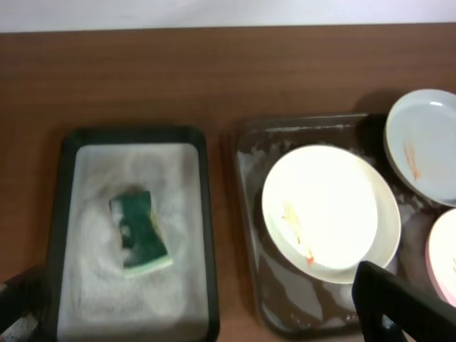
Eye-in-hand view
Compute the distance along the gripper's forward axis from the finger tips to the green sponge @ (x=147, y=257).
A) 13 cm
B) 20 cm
B
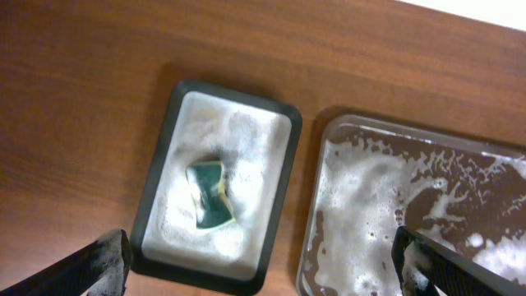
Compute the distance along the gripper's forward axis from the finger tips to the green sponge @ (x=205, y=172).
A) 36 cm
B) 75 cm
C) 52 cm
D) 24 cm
D
